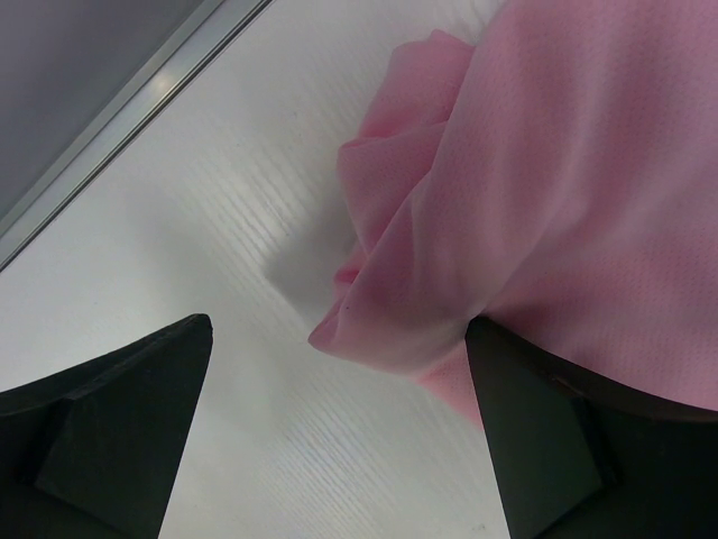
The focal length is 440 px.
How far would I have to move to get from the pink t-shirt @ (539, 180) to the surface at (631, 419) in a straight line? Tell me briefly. Looks like 60 mm.
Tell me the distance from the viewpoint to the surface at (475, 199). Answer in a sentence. The surface at (475, 199) sits about 107 mm away.
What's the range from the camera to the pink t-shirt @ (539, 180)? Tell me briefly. 104 mm or so.
